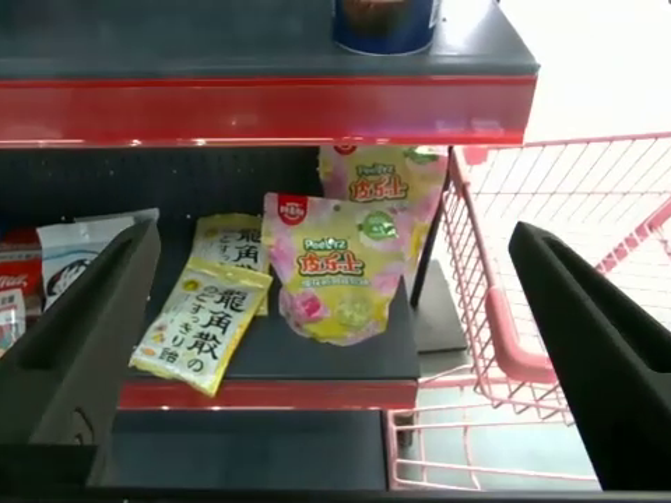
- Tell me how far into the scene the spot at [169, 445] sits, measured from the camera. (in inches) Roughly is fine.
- About 36 inches
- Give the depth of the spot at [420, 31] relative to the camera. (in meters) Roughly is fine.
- About 0.27 meters
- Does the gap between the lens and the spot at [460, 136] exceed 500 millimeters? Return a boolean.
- False
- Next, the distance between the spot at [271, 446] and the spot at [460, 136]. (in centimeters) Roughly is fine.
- About 80 centimeters
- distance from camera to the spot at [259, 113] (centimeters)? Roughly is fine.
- About 28 centimeters
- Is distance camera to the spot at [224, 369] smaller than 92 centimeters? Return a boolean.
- True
